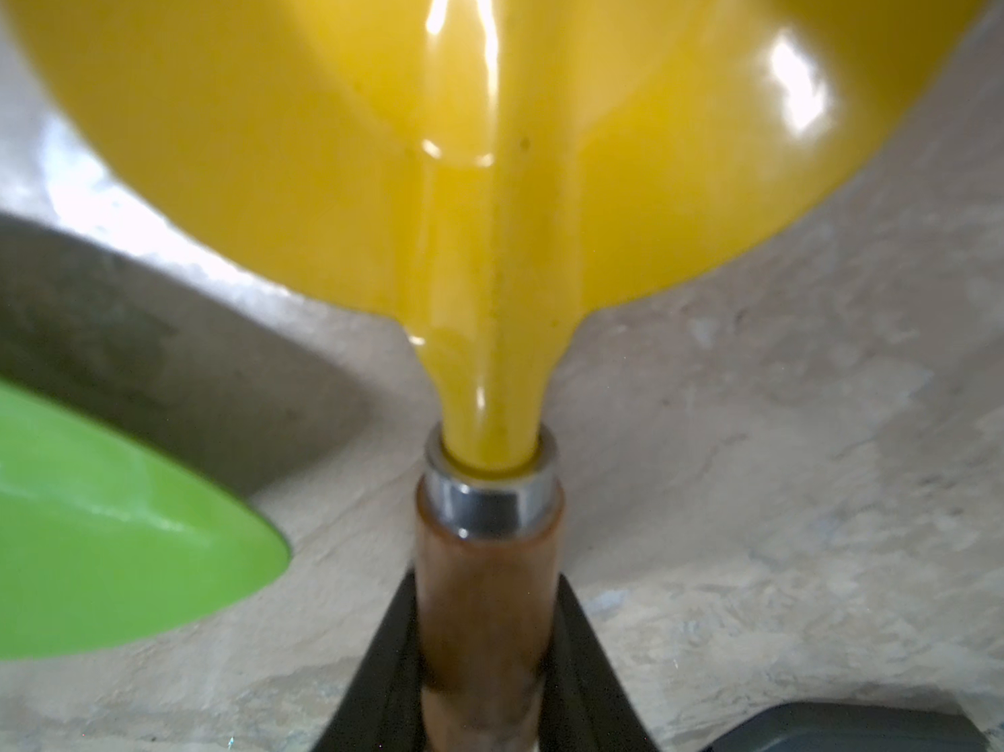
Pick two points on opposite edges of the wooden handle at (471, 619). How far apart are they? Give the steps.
True span ≈ 2.1 cm
Opposite edges: (417, 616), (551, 624)
Apparent span = √((551 - 417)² + (624 - 616)²) = 134 px
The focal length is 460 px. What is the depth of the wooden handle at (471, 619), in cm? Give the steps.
Distance = focal length · true span / apparent span = 460 · 2.1 / 134 = 7.2 cm
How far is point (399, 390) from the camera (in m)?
0.070
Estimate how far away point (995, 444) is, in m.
0.090
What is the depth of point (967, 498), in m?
0.098
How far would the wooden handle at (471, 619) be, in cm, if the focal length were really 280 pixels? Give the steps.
Distance = focal length · true span / apparent span = 280 · 2.1 / 134 = 4.4 cm
